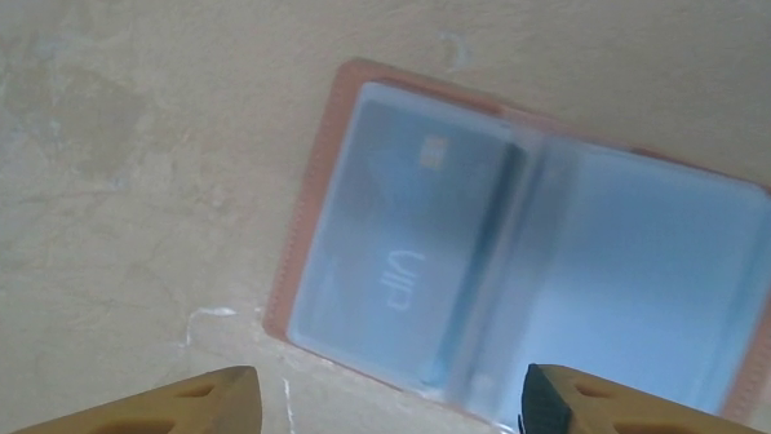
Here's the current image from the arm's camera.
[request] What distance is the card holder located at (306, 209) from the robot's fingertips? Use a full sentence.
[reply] Measured at the fingertips, my distance to the card holder located at (306, 209) is 0.104 m.
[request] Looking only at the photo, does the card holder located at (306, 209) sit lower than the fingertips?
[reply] No.
